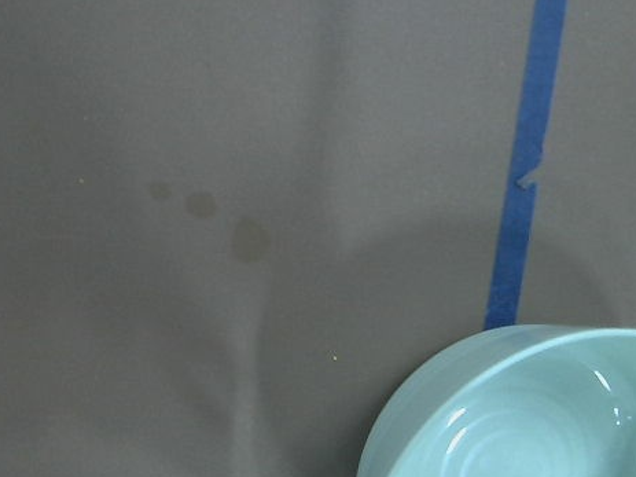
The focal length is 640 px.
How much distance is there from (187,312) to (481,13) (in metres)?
0.115

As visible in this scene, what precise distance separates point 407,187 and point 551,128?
4.6 centimetres

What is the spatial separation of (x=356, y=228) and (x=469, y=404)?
6.2 cm

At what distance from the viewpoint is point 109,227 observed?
168mm

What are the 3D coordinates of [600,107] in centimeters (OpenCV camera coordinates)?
(8.3, -3.8, 18.5)

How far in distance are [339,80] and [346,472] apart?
0.371ft

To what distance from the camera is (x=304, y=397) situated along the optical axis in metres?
0.183

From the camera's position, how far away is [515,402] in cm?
18.8

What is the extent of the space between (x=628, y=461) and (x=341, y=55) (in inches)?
5.91

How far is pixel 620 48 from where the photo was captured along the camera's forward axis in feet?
0.600

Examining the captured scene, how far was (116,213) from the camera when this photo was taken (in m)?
0.167

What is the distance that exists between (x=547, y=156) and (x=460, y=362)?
6.6 centimetres

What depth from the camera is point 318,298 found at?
0.589 feet

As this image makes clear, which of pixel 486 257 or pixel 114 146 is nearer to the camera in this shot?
pixel 114 146

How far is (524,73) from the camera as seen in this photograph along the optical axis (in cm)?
17.9

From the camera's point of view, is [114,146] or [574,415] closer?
[114,146]

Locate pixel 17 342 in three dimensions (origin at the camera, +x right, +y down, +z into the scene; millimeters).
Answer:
(-78, 27, 168)

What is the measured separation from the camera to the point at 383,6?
0.171 meters

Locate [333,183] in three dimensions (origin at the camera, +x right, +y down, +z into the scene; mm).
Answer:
(4, -15, 175)

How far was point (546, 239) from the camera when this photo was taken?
0.188 metres
